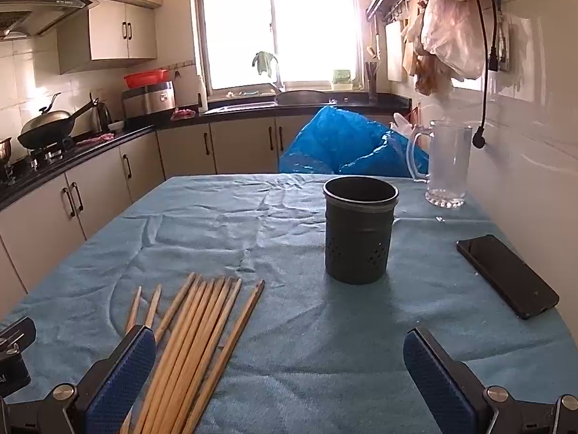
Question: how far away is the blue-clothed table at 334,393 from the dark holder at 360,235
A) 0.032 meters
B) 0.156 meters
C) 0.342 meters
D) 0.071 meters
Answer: B)

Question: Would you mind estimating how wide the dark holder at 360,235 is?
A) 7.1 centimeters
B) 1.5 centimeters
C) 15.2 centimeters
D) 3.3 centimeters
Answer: A)

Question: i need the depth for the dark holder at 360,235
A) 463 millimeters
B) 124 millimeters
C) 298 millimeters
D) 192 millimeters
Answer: C)

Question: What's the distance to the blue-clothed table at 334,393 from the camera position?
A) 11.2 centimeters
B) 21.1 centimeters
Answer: B)

